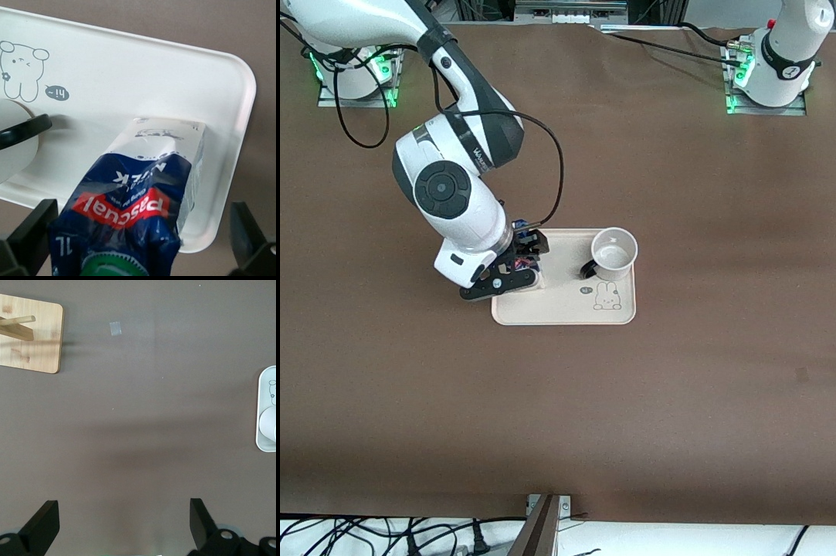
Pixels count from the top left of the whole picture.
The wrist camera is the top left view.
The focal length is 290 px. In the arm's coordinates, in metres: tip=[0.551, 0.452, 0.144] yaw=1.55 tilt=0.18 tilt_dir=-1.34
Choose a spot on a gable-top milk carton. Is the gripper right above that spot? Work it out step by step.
Gable-top milk carton: pixel (141, 202)
Going straight down, the gripper lands at: (147, 208)
Offset right in the image ≈ 0.002 m
Offset up in the image ≈ 0.014 m
Image right, in the arm's axes = (cos(yaw), sin(yaw)) = (cos(1.55), sin(1.55)) = (0.021, 1.000)
Image up, in the arm's axes = (-sin(yaw), cos(yaw)) = (-1.000, 0.021)
Move = offset right × image right + offset up × image up = 0.002 × (0.021, 1.000) + 0.014 × (-1.000, 0.021) = (-0.014, 0.002) m
New position = tip + move = (0.551, 0.452) + (-0.014, 0.002) = (0.537, 0.454) m
Distance to move = √((-0.014)² + 0.002²) = 0.014 m
Lined up (within 0.02 m)? 0.014 < 0.02, so yes
